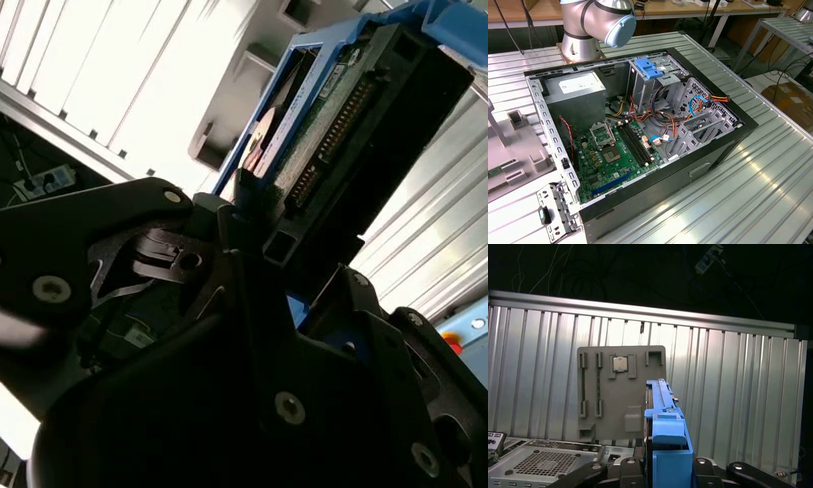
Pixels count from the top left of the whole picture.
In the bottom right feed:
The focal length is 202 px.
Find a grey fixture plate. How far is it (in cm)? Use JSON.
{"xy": [621, 391], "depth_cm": 46.9}
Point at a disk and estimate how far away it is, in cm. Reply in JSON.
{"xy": [665, 417], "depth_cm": 11.4}
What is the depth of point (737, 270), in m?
1.363
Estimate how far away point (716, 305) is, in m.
1.364
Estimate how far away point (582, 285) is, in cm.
131.8
